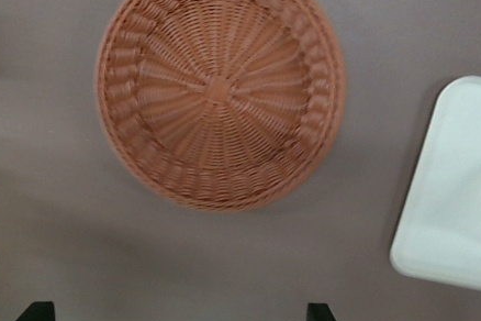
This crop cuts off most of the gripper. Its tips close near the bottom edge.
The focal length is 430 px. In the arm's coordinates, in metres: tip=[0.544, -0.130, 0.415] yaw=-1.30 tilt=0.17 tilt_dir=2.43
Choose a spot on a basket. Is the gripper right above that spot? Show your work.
Basket: pixel (221, 70)
Spot straight below the gripper: (248, 134)
Gap right in the picture ~ -0.034 m
Gap up in the picture ~ 0.079 m
Picture right, in the arm's axes = (cos(yaw), sin(yaw)) = (cos(-1.30), sin(-1.30)) = (0.267, -0.964)
Picture up, in the arm's axes = (-sin(yaw), cos(yaw)) = (0.964, 0.267)
Move = gap right * picture right + gap up * picture up = -0.034 * (0.267, -0.964) + 0.079 * (0.964, 0.267) = (0.067, 0.054) m
Goal = tip + move = (0.544, -0.130) + (0.067, 0.054) = (0.611, -0.076) m
Distance to move = sqrt(0.067**2 + 0.054**2) = 0.086 m
Lined up (within 0.02 m)? 0.086 >= 0.02, so no
